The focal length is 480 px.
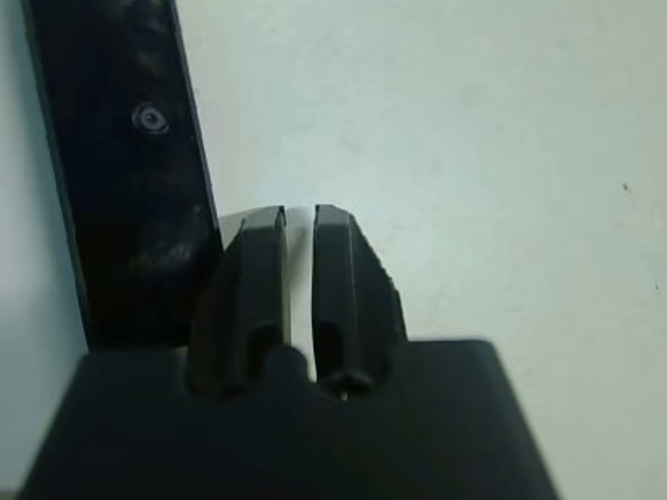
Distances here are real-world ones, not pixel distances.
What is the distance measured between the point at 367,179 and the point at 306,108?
2.5cm

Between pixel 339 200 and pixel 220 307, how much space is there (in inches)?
2.16

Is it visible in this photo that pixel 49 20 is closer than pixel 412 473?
No

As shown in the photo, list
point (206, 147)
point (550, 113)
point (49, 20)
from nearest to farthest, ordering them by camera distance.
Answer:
point (49, 20), point (206, 147), point (550, 113)

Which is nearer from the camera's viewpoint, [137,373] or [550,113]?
[137,373]

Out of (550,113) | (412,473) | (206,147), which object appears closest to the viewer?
(412,473)

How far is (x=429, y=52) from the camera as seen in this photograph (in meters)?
0.139

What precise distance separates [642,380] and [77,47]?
0.198 meters

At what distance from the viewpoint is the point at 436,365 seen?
0.062 metres

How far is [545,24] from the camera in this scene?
0.158 metres

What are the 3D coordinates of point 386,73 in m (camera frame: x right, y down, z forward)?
(0.015, -0.049, 0.132)

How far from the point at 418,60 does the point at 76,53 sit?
0.295ft

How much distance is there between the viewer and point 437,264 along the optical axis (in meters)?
0.138

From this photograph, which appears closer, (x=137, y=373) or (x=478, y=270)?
(x=137, y=373)

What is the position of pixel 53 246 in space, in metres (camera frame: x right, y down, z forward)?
(-0.058, -0.001, 0.096)

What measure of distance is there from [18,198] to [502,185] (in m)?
0.129

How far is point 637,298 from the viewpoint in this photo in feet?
0.571

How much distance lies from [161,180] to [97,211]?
0.56 inches

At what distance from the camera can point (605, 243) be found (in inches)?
6.61

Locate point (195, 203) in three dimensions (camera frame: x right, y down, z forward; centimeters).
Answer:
(-3.0, -1.0, 10.1)

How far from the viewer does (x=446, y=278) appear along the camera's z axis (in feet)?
0.458

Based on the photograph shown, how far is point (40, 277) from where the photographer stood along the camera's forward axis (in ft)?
0.311

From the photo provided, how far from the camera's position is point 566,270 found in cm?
16.0
